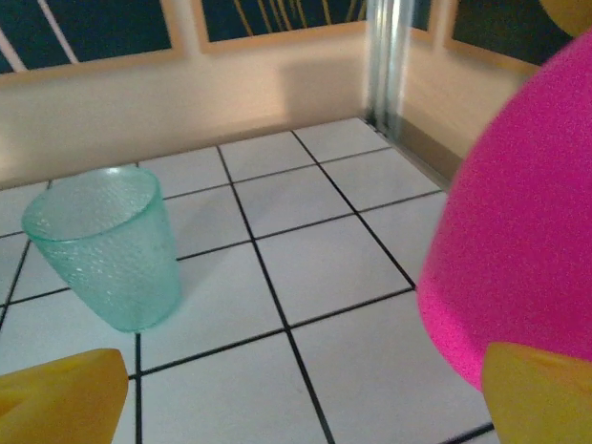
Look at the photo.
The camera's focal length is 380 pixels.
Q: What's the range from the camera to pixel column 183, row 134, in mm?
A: 495
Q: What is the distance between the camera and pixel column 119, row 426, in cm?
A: 21.3
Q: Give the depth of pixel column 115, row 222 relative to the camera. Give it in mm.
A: 265
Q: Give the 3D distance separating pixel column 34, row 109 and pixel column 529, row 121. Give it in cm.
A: 49.6
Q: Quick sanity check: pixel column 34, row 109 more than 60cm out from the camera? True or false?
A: False
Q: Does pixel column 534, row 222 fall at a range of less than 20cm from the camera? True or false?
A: True
